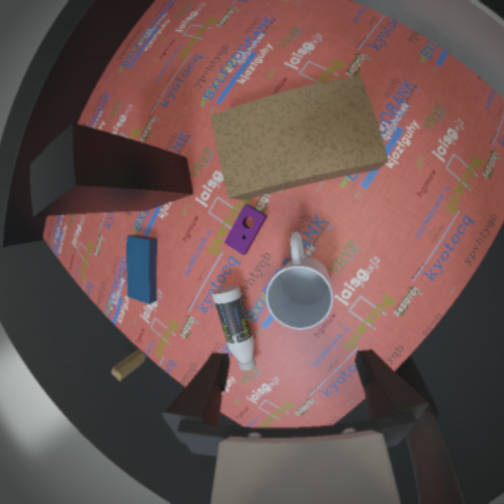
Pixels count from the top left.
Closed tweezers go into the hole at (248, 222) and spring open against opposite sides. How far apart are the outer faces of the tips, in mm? 18 millimetres
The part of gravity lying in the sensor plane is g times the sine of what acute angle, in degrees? 19 deg
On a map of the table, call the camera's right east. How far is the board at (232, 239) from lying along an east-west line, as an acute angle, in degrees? 60 deg
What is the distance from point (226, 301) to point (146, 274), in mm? 170 millimetres
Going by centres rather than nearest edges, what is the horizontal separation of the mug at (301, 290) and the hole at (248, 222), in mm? 122 millimetres
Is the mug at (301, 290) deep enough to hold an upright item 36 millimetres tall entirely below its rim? yes
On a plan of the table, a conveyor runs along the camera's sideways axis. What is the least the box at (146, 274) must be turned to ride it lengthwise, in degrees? 84 deg
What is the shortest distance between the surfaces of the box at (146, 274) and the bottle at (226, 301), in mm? 131 millimetres
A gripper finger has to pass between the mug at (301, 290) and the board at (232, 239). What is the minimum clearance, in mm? 53 millimetres
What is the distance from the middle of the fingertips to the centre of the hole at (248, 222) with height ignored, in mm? 117 millimetres
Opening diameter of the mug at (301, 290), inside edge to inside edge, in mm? 79 millimetres
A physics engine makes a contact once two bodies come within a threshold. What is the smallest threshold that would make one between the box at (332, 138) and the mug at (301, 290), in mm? 63 millimetres
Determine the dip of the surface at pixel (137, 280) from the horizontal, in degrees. 0 deg
